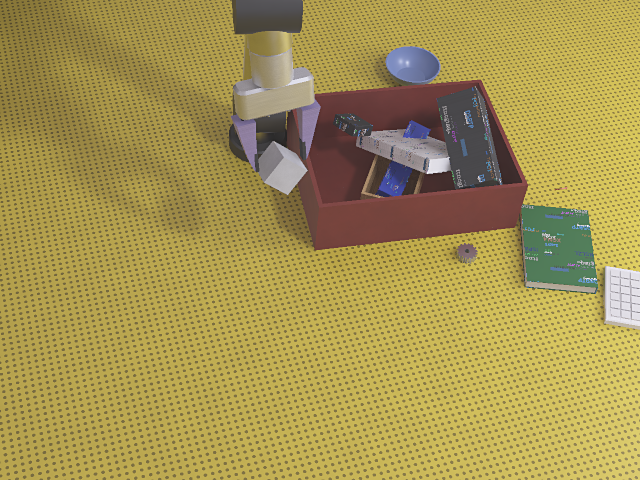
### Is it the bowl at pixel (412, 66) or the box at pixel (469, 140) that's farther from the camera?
The bowl.

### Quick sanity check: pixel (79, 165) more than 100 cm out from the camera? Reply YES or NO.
YES.

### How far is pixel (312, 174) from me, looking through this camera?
200 cm.

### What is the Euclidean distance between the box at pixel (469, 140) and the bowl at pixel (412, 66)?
43 cm.

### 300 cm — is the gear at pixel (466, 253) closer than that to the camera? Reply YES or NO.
YES.

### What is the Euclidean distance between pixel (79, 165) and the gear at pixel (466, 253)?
78 cm.

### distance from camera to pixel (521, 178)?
204 cm.

